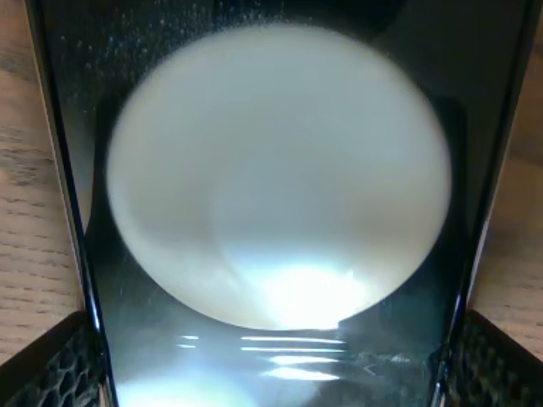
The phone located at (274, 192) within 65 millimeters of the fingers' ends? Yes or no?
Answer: Yes
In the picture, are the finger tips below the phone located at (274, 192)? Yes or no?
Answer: Yes
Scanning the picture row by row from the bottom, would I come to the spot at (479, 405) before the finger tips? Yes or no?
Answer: Yes
